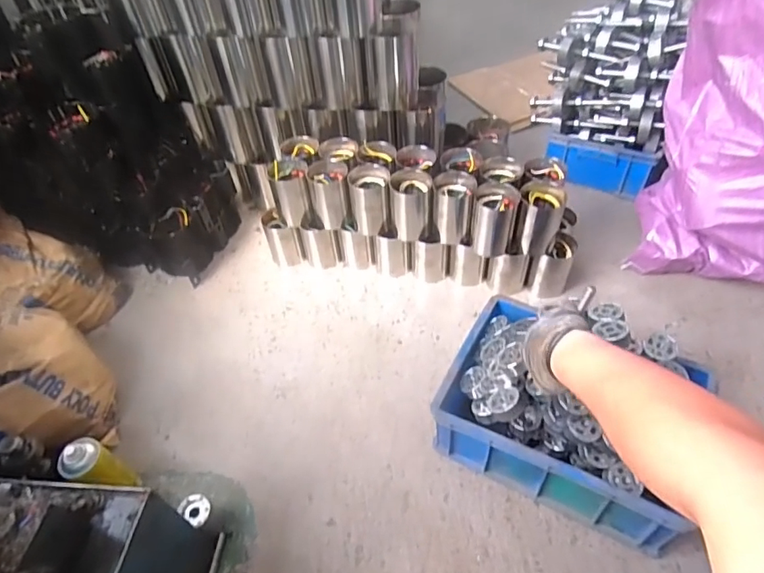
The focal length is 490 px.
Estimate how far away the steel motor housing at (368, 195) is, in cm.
112.2
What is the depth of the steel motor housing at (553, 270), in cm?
112.1
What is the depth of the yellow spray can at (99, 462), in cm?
81.9
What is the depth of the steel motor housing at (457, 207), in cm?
108.2
